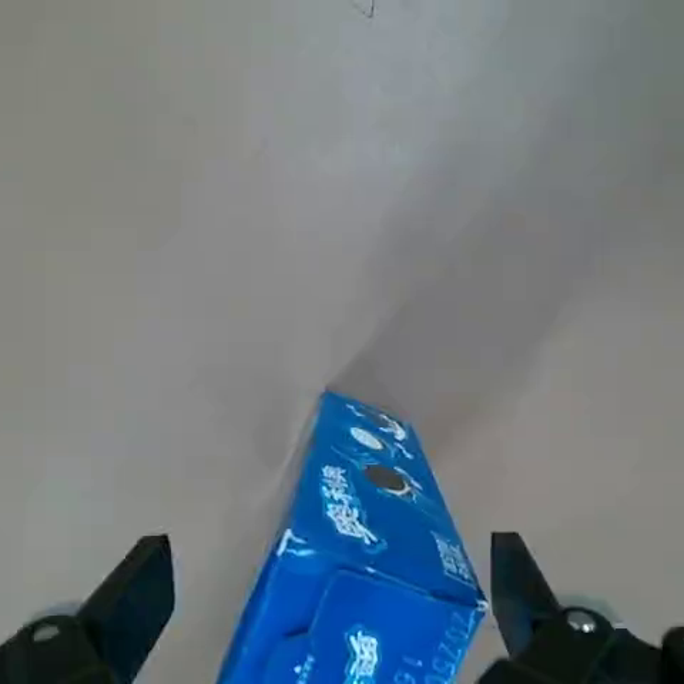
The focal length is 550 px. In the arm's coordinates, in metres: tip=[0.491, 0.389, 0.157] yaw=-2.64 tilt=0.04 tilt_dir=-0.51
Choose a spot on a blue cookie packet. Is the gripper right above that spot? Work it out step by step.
Blue cookie packet: at (372, 520)
Spot straight below the gripper: (336, 537)
Gap right in the image ≈ 0.011 m
Gap up in the image ≈ 0.007 m
Image right, in the arm's axes = (cos(yaw), sin(yaw)) = (cos(-2.64), sin(-2.64)) = (-0.877, -0.481)
Image up, in the arm's axes = (-sin(yaw), cos(yaw)) = (0.481, -0.877)
Move = gap right · image right + gap up · image up = 0.011 · (-0.877, -0.481) + 0.007 · (0.481, -0.877) = (-0.006, -0.011) m
Goal = tip + move = (0.491, 0.389) + (-0.006, -0.011) = (0.485, 0.378) m
Length of the move = √((-0.006)² + (-0.011)²) = 0.013 m
Lined up (within 0.02 m)? 0.013 < 0.02, so yes
